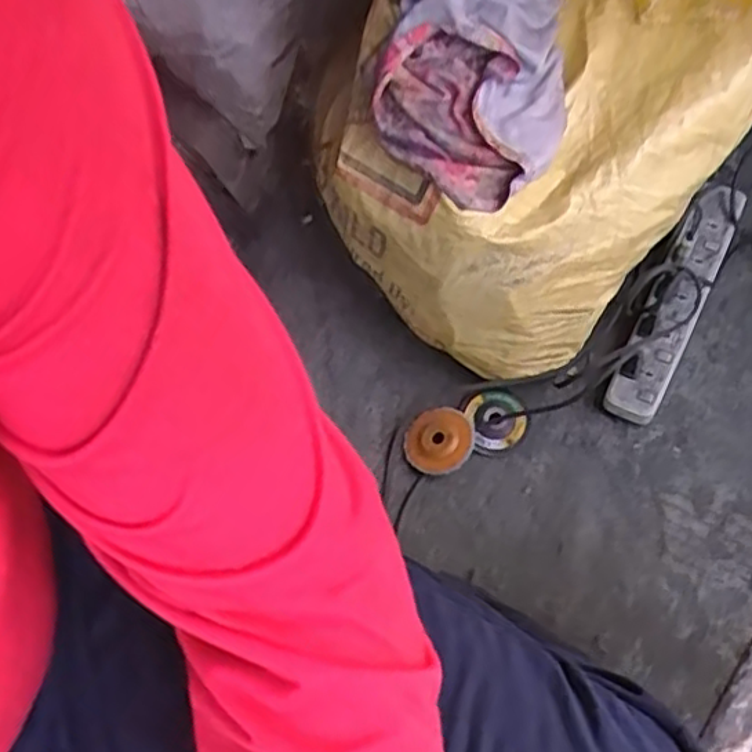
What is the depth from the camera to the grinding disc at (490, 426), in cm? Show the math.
Edge pixels: (465, 416), (528, 417)
True size across the view ≈ 7.6 cm
Size in pixels = √((528 - 465)² + (417 - 416)²) = 63 px
Focal length ≈ 810 px
Depth = focal length · true size / size in pixels = 810 · 7.6 / 63 = 97.7 cm
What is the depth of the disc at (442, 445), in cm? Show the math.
Edge pixels: (403, 441), (474, 441)
True size across the view ≈ 8.5 cm
Size in pixels = 474 - 403 = 71 px
Depth = focal length · true size / size in pixels = 810 · 8.5 / 71 = 97.0 cm
